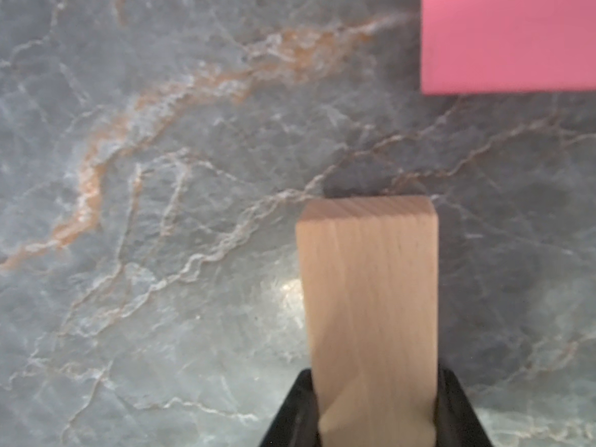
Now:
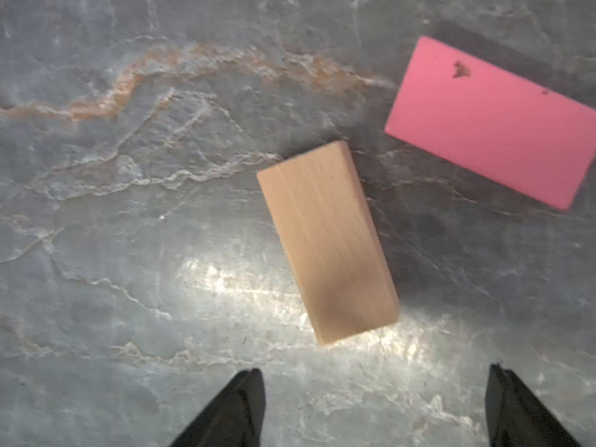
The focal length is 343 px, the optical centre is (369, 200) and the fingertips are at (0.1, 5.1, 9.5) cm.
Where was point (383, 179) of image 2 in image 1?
[444, 161]
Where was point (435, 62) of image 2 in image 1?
out of view
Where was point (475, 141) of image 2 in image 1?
[587, 37]
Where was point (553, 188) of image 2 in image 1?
out of view
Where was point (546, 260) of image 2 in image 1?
out of view
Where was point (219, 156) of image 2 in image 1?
[225, 221]
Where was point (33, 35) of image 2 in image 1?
out of view
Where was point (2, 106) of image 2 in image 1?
out of view
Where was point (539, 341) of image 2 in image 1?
out of view
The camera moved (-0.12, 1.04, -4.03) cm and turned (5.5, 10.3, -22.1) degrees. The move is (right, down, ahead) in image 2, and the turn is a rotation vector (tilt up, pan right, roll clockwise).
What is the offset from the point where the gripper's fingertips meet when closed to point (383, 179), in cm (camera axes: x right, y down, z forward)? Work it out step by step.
Match in image 1: (444, 161)
Lens distortion: small
Without the rotation = (444, 161) rotated by (-5.5, -10.3, 22.1) degrees = (385, 213)
Parallax in y = 213 - 179 = 34 px
Pixels from centre = 213 - 200 = 13 px
Depth = (focal length * move down - pixels from centre * move ahead) / parallax = (343 * 1.04 - 13 * (-4.03)) / 34 = (356.72 - (-52.39)) / 34 = 409.11 / 34 = 12.0 cm
Right of the camera = (x - centre x) * depth / focal length = (383 - 369) * 12.0 / 343 = 0.5 cm
Down from the camera = (y - centre y) * depth / focal length = (179 - 200) * 12.0 / 343 = -0.7 cm
From the fingertips = (right, down, depth) - fingertips = (0.5, -0.7, 12.0) - (0.1, 5.1, 9.5) = (0.4, -5.8, 2.5) cm
Between the fingers? no
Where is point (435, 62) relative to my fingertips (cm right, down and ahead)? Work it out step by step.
Match in image 1: out of view, so can't triangulate
Depth: about 10.1 cm
Right of the camera: about 1.9 cm
Down from the camera: about -3.8 cm
From the fingertips = (right, down, depth) - fingertips = (1.9, -3.8, 10.1) - (0.1, 5.1, 9.5) = (1.8, -8.9, 0.6) cm
Between the fingers? no
